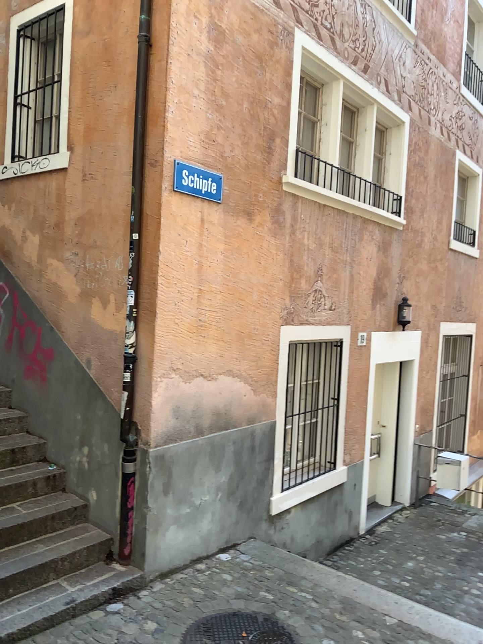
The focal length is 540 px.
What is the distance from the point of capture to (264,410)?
483 centimetres

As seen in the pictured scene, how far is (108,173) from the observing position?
13.3 feet

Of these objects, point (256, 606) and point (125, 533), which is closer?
point (256, 606)

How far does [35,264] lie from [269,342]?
85.1 inches

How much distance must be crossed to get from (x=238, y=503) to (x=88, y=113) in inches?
136

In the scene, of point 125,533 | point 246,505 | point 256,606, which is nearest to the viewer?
point 256,606

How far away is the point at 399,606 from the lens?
3703 mm

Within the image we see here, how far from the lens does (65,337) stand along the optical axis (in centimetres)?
436

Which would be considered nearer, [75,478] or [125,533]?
[125,533]

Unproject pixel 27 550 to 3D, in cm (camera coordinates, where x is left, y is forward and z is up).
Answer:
(141, 353, -152)

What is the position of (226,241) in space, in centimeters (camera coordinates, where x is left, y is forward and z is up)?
(13, 425, 62)

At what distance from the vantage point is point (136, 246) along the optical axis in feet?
12.6

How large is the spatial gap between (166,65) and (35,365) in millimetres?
2673

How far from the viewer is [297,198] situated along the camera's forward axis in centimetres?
496

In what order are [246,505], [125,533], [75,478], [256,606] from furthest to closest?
[246,505] → [75,478] → [125,533] → [256,606]

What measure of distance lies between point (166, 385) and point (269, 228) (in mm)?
1696

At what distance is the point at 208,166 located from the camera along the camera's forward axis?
159 inches

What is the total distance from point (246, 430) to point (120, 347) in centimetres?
139

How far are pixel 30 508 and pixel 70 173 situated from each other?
2.59m

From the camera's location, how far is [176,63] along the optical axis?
3.71 meters

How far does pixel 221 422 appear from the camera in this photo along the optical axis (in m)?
4.38

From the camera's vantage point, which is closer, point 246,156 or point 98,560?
point 98,560

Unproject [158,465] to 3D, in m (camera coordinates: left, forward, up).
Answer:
(0.60, 3.83, -1.04)
